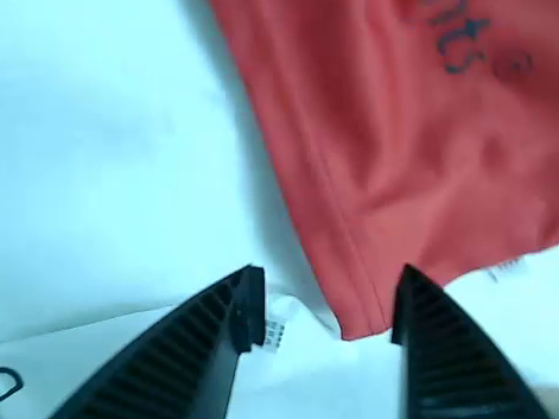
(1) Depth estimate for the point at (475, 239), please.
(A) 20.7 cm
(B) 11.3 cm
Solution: A
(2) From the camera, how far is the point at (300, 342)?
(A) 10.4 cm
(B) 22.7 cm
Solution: B
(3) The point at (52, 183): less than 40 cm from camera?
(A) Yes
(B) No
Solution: A
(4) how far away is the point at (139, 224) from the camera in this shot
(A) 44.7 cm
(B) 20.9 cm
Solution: B
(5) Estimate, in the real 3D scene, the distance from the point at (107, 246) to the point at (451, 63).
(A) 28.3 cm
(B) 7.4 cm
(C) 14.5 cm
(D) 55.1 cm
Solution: C
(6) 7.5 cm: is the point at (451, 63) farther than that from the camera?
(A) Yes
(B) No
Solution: A
